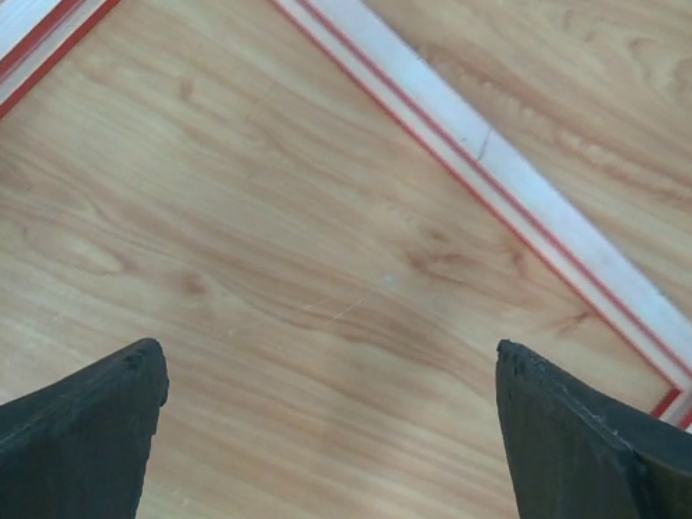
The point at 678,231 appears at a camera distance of 0.27 m.
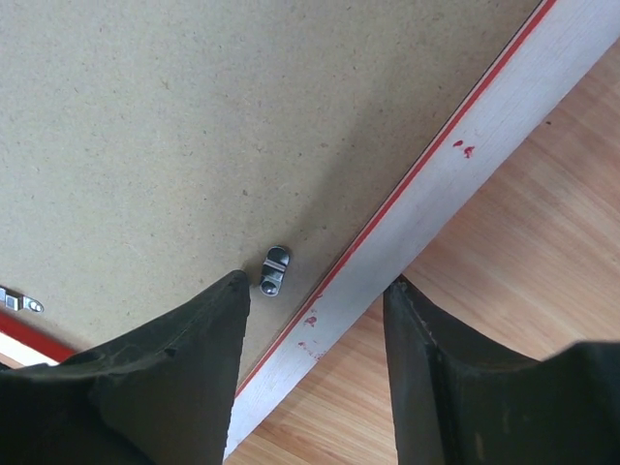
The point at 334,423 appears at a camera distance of 0.20 m.
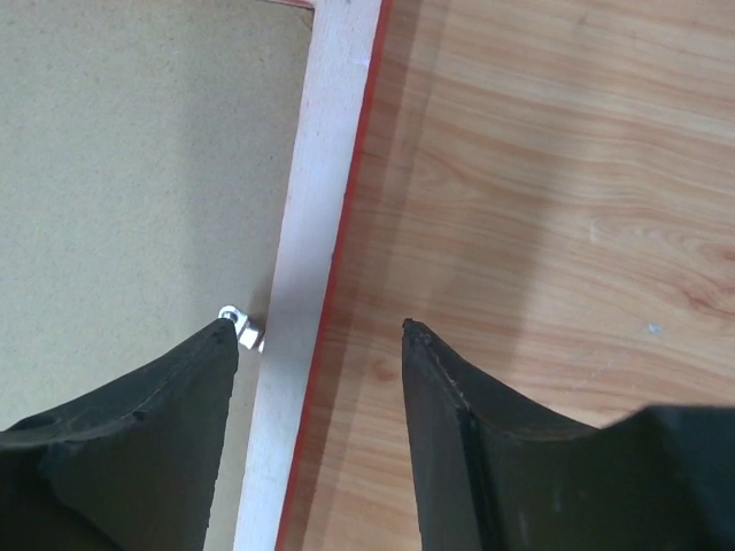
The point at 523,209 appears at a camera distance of 0.15 m.
